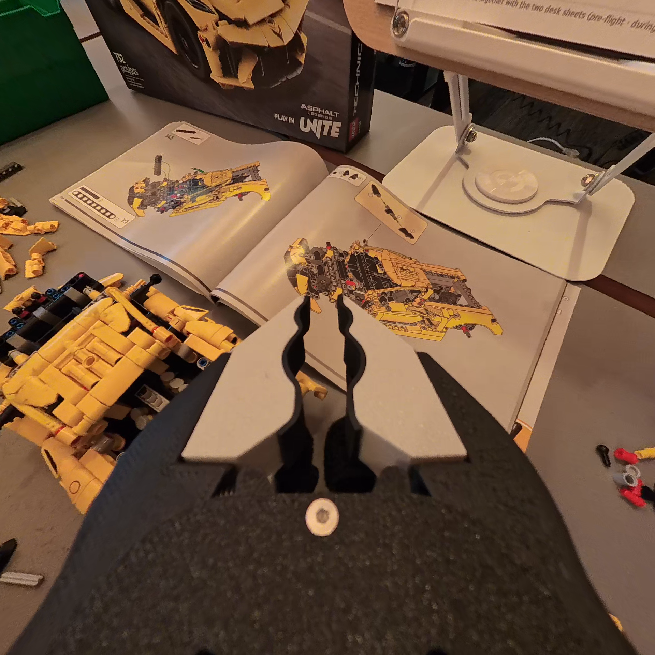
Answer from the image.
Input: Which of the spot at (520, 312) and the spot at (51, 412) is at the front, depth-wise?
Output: The spot at (51, 412)
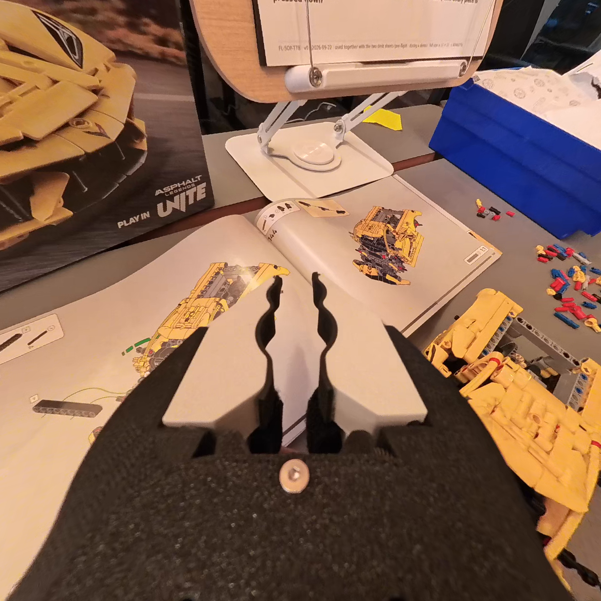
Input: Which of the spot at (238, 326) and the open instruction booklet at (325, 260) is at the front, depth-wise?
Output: The spot at (238, 326)
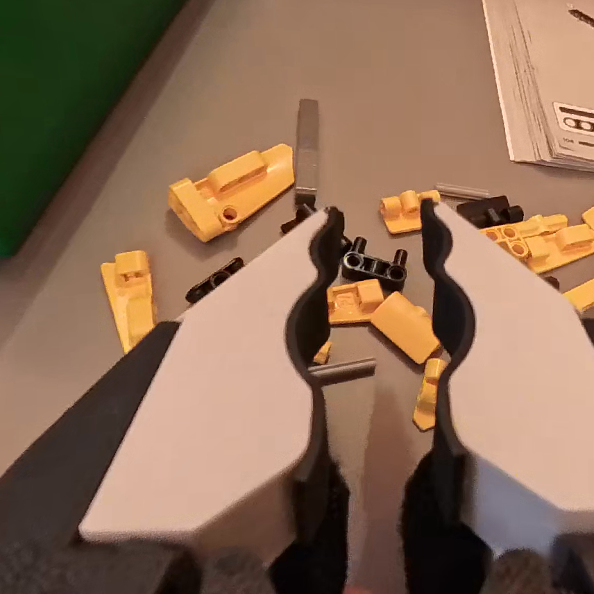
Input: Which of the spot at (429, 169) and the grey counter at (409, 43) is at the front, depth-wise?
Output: The spot at (429, 169)
